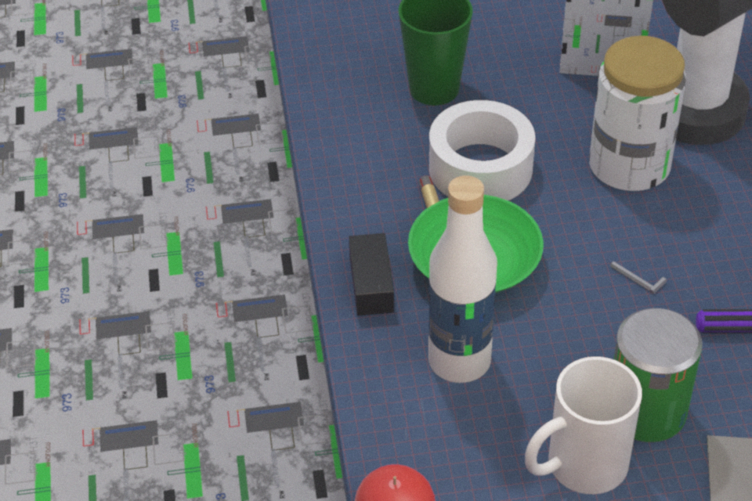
**Camera distance of the cup at (x=435, y=50)?**
Around 1.67 m.

**Give the 3D distance separating the spot at (x=745, y=92) and the cup at (x=435, y=50).**
approx 0.34 m

**Which of the spot at (x=115, y=196) and the jar at (x=637, y=113) is at the front, depth-wise?**
Looks like the jar at (x=637, y=113).

**the camera and the spot at (x=20, y=412) less than 1 m apart? (yes/no)**
no

